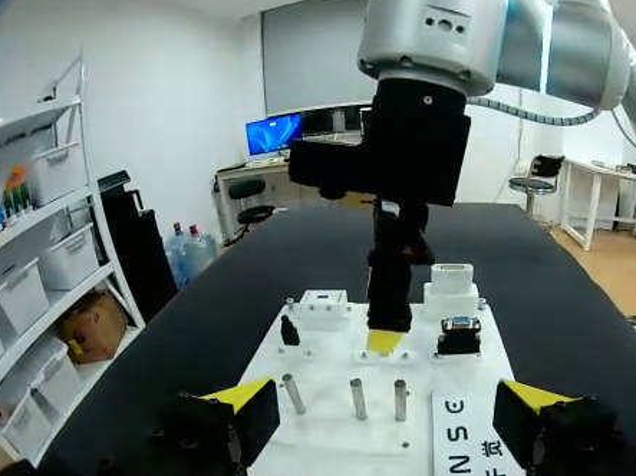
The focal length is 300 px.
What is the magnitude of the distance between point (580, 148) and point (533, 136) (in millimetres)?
524

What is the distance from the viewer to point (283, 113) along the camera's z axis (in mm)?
3275

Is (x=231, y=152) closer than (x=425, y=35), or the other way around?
(x=425, y=35)

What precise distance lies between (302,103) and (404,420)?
11.222ft

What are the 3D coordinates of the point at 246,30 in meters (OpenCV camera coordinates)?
(-0.960, -2.372, 2.827)

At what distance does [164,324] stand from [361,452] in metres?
0.343

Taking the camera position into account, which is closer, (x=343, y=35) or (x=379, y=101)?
(x=379, y=101)

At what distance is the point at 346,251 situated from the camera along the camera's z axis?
53.6cm

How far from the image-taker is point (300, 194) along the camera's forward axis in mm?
3164

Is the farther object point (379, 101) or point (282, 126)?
point (282, 126)

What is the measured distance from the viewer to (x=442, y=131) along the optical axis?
0.161 m

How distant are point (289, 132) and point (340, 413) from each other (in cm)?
304.2

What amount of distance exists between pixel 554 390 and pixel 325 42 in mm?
3539

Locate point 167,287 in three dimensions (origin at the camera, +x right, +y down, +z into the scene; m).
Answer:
(-0.959, 0.273, 1.715)

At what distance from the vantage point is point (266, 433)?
0.298 feet

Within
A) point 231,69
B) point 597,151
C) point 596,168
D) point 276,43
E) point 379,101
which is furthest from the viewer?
point 276,43

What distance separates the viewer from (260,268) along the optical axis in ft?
1.724

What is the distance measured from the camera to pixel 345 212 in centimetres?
79.0

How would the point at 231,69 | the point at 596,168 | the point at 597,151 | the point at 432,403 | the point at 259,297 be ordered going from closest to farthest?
the point at 432,403, the point at 259,297, the point at 596,168, the point at 597,151, the point at 231,69

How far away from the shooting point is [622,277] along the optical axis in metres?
1.421

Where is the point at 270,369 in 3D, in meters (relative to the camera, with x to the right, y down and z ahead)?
(-0.051, 0.126, 0.276)

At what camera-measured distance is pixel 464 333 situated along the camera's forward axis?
22.6 cm

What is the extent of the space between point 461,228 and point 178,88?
2539 mm
